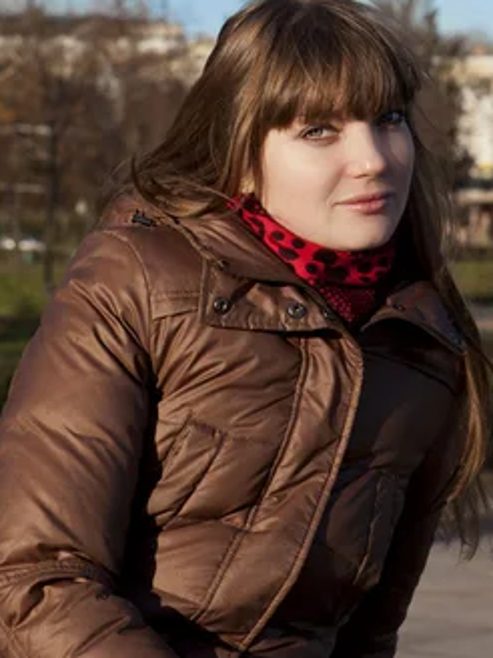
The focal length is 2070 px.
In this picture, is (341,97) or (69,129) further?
(69,129)

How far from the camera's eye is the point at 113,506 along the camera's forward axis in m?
2.52

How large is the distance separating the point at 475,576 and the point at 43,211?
2176 inches

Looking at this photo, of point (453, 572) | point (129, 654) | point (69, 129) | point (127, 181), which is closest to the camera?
point (129, 654)

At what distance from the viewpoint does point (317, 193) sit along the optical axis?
9.00ft

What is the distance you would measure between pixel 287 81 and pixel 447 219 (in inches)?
15.9

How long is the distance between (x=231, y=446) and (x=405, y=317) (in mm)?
333

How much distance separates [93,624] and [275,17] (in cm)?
84

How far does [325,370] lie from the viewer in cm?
265

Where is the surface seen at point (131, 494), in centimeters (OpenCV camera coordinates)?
(-14, 20, 255)

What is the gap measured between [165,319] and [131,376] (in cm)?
9

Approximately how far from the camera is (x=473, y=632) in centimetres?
769

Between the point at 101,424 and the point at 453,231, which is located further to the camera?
the point at 453,231

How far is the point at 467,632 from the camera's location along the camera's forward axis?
768cm

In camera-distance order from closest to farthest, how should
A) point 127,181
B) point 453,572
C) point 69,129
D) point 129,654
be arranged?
point 129,654 → point 127,181 → point 453,572 → point 69,129

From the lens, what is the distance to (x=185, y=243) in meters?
2.70

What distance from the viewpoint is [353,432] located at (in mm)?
2710

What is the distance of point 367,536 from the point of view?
274 centimetres

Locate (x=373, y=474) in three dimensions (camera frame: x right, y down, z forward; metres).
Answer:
(0.17, 0.19, 2.74)

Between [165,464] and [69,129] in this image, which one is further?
[69,129]

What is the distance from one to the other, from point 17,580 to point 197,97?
2.43 ft

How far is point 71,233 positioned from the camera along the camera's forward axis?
59.3m

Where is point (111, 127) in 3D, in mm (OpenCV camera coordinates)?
(-3553, -5293, 54552)
